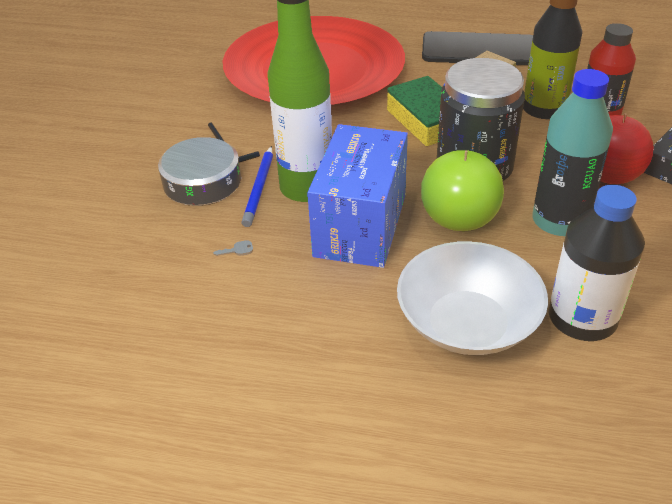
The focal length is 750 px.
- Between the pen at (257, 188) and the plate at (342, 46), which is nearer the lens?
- The pen
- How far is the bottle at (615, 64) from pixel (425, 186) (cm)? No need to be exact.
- 30 centimeters
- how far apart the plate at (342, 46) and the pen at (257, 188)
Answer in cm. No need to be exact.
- 34 centimeters
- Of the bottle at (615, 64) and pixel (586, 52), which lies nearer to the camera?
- The bottle at (615, 64)
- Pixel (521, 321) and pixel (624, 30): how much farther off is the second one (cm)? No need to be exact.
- 19 centimeters
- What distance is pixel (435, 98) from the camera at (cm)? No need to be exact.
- 89 centimeters
